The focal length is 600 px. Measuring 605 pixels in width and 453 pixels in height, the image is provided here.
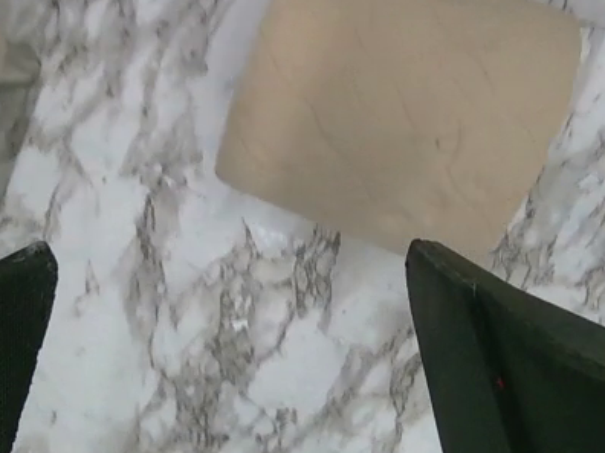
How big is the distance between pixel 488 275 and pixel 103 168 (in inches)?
9.69

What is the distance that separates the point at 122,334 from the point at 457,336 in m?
0.257

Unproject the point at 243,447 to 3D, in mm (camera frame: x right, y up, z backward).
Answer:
(-34, -124, -344)

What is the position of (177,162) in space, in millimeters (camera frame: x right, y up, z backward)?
(-66, 34, -313)

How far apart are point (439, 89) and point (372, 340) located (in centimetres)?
16.6

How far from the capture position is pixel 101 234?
32.4cm

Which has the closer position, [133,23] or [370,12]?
[370,12]

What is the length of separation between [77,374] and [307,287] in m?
0.144

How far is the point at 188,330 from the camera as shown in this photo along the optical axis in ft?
1.089

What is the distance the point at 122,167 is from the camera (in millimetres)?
315

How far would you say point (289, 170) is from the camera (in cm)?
21.5

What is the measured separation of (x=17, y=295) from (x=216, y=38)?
209mm

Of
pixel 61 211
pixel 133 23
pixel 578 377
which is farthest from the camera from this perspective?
pixel 61 211

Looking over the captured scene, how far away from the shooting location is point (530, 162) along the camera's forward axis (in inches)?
8.07

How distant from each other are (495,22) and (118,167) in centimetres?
20.4

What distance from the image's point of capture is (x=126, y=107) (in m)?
0.309

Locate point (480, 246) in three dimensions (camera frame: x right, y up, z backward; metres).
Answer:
(0.063, -0.007, -0.218)

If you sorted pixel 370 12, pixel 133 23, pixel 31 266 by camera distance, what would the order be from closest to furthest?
pixel 31 266 < pixel 370 12 < pixel 133 23

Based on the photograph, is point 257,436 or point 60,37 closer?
point 60,37

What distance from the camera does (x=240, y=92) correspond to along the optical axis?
20.7 centimetres

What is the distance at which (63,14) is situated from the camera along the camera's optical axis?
30.0 centimetres

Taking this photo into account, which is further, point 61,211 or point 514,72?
point 61,211

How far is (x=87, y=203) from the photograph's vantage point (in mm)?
321
